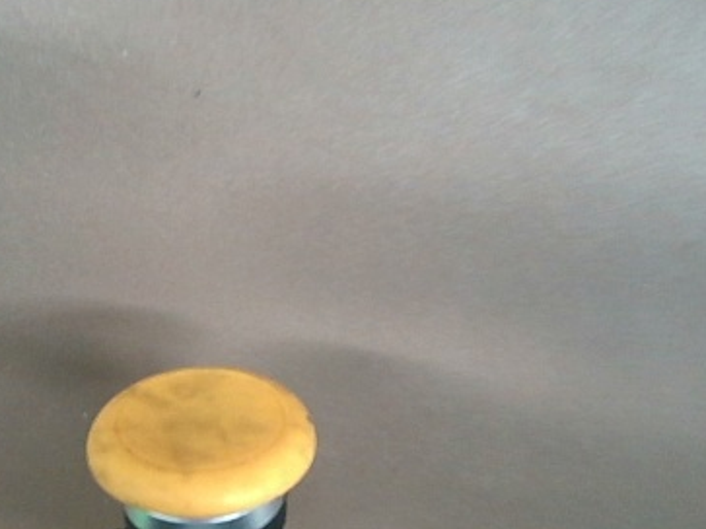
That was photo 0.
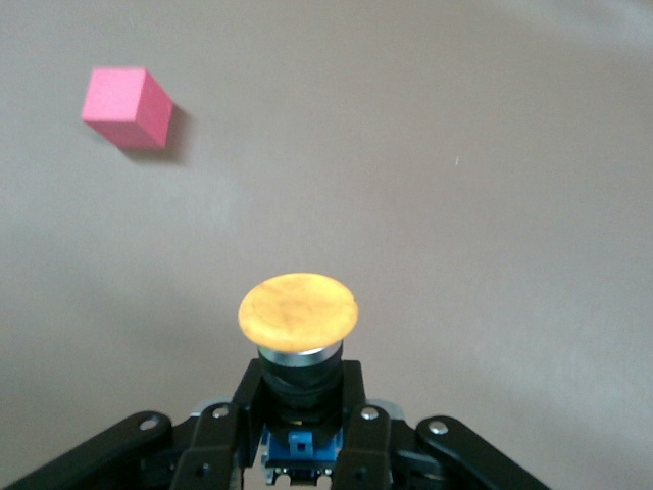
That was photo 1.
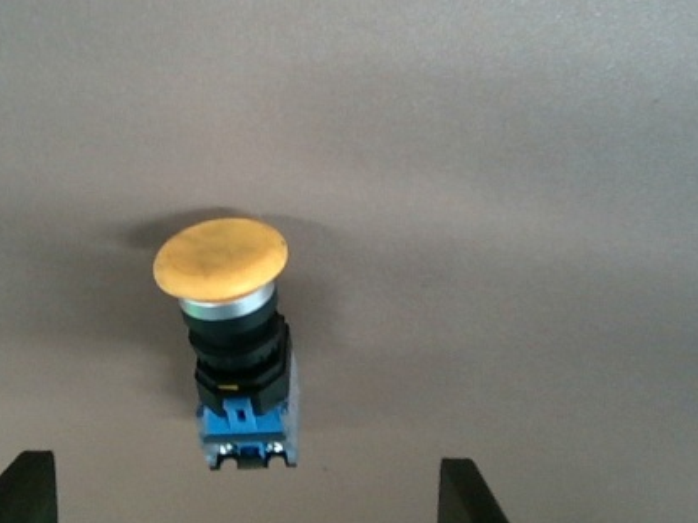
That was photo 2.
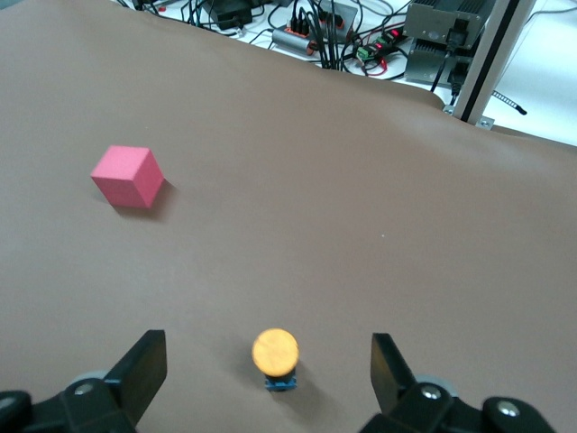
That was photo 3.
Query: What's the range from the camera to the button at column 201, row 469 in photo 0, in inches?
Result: 4.5 inches.
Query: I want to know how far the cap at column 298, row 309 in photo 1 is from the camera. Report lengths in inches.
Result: 4.8 inches.
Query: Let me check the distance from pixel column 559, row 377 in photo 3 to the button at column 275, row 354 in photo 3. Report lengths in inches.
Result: 10.9 inches.
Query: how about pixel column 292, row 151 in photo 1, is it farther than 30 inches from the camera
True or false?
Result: False.
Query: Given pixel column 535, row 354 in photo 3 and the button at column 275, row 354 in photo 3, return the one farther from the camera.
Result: Pixel column 535, row 354 in photo 3.
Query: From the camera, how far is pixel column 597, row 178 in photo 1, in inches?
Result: 15.1 inches.
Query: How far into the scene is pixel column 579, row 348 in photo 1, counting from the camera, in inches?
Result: 13.8 inches.
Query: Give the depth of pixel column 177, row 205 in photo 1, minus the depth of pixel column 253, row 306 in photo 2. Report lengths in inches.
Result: 9.6 inches.
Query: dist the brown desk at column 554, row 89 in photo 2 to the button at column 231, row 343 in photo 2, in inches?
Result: 5.0 inches.
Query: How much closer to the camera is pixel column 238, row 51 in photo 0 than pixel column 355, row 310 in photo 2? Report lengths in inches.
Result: 2.1 inches.
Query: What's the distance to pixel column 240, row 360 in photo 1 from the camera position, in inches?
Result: 14.9 inches.
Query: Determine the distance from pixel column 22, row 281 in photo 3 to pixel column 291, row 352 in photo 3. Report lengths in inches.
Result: 14.2 inches.
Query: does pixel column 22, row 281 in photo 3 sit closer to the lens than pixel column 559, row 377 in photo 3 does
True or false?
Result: False.
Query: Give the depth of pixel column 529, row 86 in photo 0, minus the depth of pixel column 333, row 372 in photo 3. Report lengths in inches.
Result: -6.2 inches.
